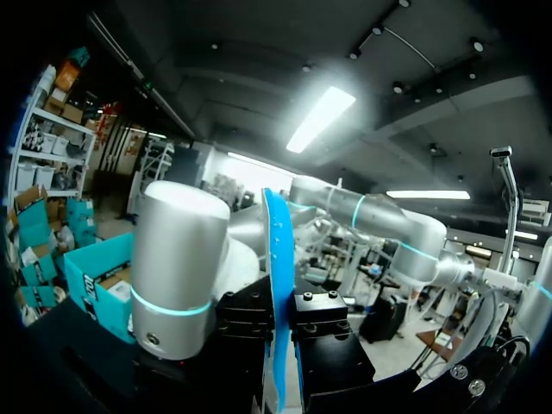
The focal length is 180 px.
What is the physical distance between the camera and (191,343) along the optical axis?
0.139m

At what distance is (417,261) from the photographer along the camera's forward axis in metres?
0.343

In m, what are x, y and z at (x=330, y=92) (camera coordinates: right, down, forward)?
(0.490, -1.171, 1.471)

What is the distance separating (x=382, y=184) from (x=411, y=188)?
891 millimetres

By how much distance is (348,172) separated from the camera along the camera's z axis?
178.80 inches

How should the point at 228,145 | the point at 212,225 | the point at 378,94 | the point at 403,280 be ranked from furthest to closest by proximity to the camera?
1. the point at 228,145
2. the point at 378,94
3. the point at 403,280
4. the point at 212,225

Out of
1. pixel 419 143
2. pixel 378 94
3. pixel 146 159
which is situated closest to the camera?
pixel 378 94

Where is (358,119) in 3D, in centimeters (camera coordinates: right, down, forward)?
(118.9, -141.8, 236.5)

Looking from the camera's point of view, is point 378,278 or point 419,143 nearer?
point 378,278

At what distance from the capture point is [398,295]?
67.31 inches

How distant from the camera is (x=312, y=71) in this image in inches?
71.36

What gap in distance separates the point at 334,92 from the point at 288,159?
318.2cm

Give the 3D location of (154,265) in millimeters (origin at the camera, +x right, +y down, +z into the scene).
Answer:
(-105, 45, 121)

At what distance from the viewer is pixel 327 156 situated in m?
3.591

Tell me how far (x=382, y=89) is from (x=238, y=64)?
81.11 inches

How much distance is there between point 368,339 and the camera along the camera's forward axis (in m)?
1.596

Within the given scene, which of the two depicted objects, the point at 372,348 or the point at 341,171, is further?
the point at 341,171

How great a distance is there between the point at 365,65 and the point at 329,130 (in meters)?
1.573

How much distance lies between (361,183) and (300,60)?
384.2cm

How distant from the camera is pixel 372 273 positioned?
204.4cm

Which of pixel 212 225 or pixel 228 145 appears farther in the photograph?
pixel 228 145

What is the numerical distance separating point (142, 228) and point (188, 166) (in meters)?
1.897

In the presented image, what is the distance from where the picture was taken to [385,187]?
4422 mm
